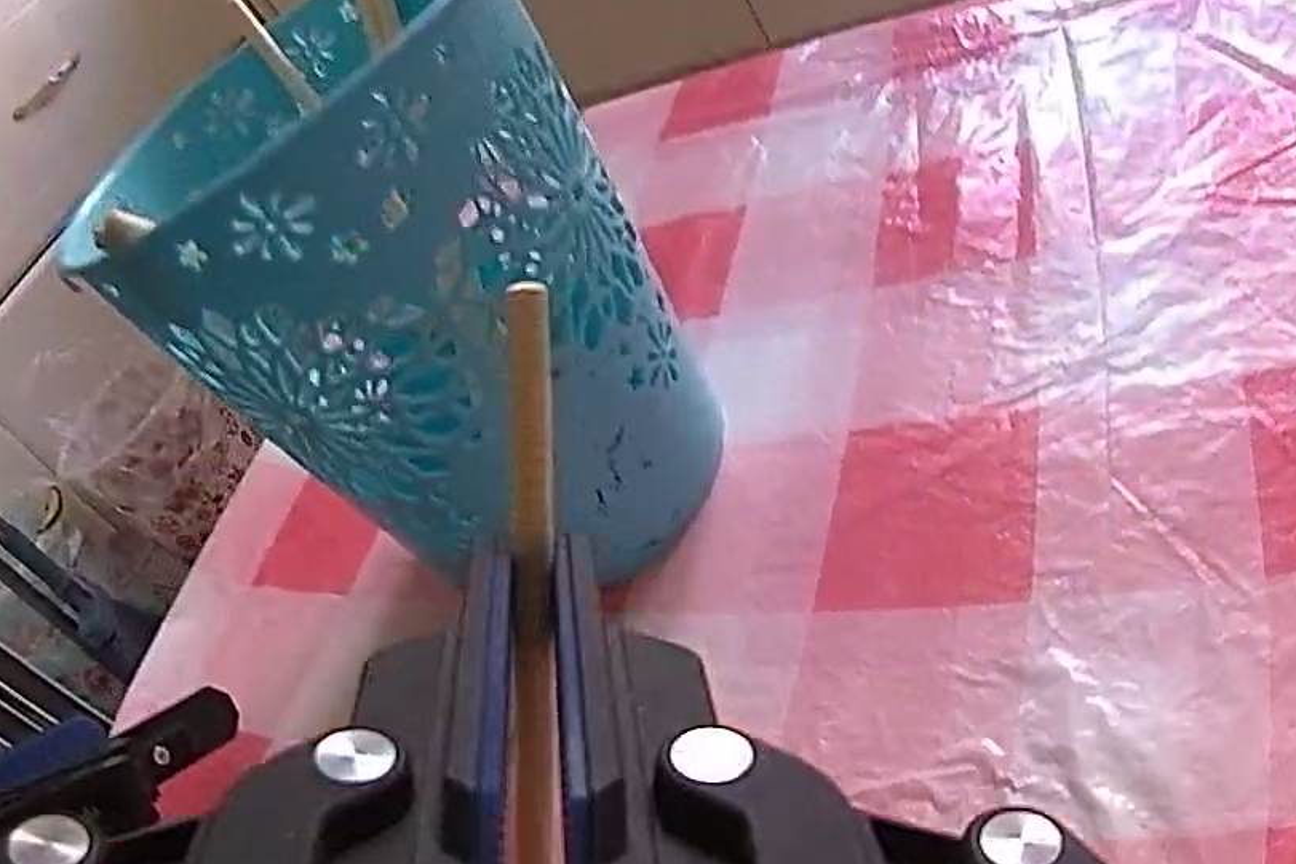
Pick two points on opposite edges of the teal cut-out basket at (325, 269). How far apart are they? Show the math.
True size ≈ 10.5 cm
Edge pixels: (228, 400), (623, 209)
Size in pixels = √((623 − 228)² + (400 − 209)²) = 439 px
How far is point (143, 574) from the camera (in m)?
1.061
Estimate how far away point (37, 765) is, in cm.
28.9
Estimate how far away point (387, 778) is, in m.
0.076
